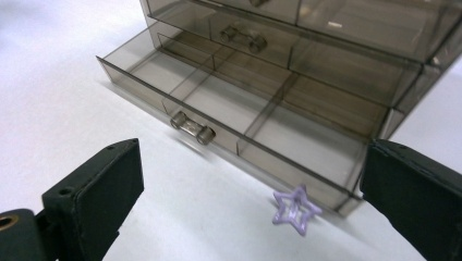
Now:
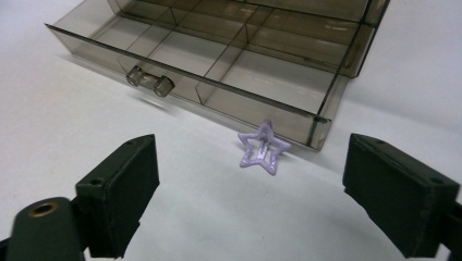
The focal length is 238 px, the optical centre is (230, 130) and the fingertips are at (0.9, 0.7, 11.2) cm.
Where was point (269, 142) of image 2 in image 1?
[300, 202]
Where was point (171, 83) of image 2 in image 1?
[213, 133]
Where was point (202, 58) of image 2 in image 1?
[237, 107]
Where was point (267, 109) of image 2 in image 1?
[300, 173]
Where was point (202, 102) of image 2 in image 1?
[238, 153]
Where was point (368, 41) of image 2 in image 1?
[396, 124]
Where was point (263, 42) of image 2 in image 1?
[295, 101]
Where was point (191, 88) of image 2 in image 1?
[231, 141]
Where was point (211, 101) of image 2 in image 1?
[247, 153]
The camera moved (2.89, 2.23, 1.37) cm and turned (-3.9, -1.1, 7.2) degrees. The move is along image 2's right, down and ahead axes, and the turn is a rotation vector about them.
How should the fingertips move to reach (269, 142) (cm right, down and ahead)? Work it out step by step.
Match in image 1: (300, 202)
Lens distortion: small
Corrected for the turn = (300, 202) rotated by (3.9, 1.1, -7.2) degrees = (311, 176)
Disparity in x = 311 − 269 = 42 px
Pixels from centre = 311 − 230 = 81 px
Depth = (focal length × move right − pixels from centre × move ahead) / disparity = (238 × 2.89 − 81 × 1.37) / 42 = (687.82 − 110.97) / 42 = 576.85 / 42 = 13.7 cm
Right of the camera = (x − centre x) × depth / focal length = (269 − 230) × 13.7 / 238 = 2.2 cm
Down from the camera = (y − centre y) × depth / focal length = (142 − 130) × 13.7 / 238 = 0.7 cm
From the fingertips = (right, down, depth) − fingertips = (2.2, 0.7, 13.7) − (0.9, 0.7, 11.2) = (1.3, 0.0, 2.5) cm
Between the fingers? no
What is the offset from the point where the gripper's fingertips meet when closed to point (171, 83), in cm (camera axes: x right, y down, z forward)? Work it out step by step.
Match in image 1: (213, 133)
Lens distortion: small
Corrected for the turn = (213, 133) rotated by (3.9, 1.1, -7.2) degrees = (217, 119)
Disparity in x = 217 − 171 = 46 px
Pixels from centre = 217 − 230 = -13 px
Depth = (focal length × move right − pixels from centre × move ahead) / disparity = (238 × 2.89 − (-13) × 1.37) / 46 = (687.82 − (-17.81)) / 46 = 705.63 / 46 = 15.3 cm
Right of the camera = (x − centre x) × depth / focal length = (171 − 230) × 15.3 / 238 = -3.8 cm
Down from the camera = (y − centre y) × depth / focal length = (83 − 130) × 15.3 / 238 = -3.0 cm
From the fingertips = (right, down, depth) − fingertips = (-3.8, -3.0, 15.3) − (0.9, 0.7, 11.2) = (-4.7, -3.7, 4.1) cm
Between the fingers? no
